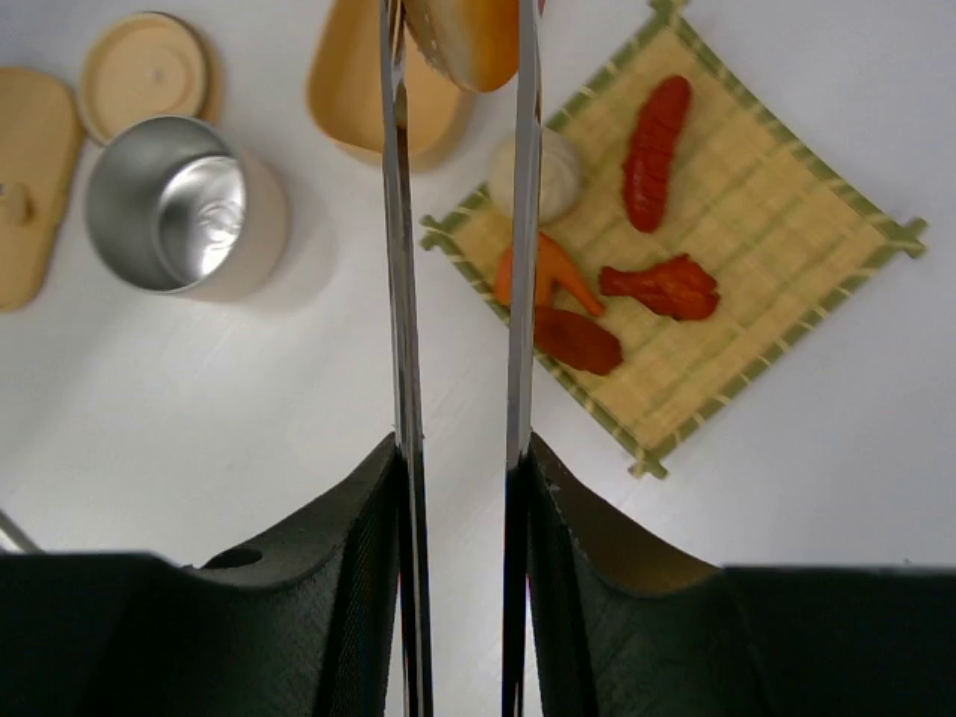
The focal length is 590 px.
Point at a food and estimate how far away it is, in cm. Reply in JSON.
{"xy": [662, 115], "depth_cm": 35.4}
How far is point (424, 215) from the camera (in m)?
0.400
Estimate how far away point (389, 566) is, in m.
0.113
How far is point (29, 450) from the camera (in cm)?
45.2
